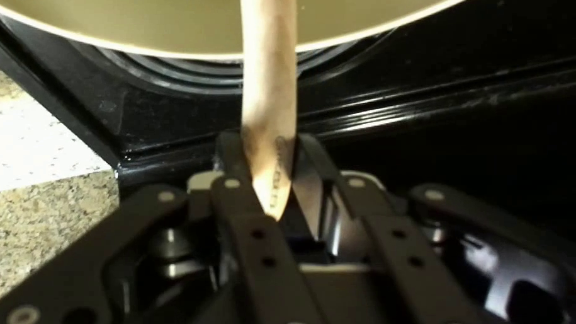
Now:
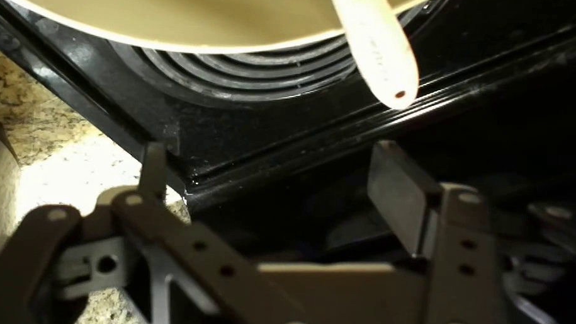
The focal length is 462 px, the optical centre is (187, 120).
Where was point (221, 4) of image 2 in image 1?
[159, 3]
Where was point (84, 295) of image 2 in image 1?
on the gripper
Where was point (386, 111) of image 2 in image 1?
[317, 121]
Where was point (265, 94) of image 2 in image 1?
[205, 88]
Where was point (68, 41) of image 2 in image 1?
hidden
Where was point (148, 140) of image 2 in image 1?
[83, 112]
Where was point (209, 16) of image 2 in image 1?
[143, 13]
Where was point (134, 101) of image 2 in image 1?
[71, 73]
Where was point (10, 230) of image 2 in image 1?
out of view
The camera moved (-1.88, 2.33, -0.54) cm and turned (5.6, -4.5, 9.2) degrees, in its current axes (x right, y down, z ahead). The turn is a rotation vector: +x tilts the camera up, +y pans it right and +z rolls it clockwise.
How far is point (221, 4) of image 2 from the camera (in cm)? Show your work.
In image 1: (159, 3)
Lens distortion: small
Corrected for the turn = (159, 3) rotated by (-5.6, 4.5, -9.2) degrees = (181, 53)
Shift in y = 53 - 4 = 49 px
Pixels from centre = 53 - 120 = -67 px
Depth = (focal length * move down - pixels from centre * move ahead) / shift = (462 * 2.33 - (-67) * (-0.54)) / 49 = (1076.46 - 36.18) / 49 = 1040.28 / 49 = 21.2 cm
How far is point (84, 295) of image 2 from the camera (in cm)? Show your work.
In image 1: it moves with the camera, so can't triangulate
Depth by eye ≈ 11.8 cm
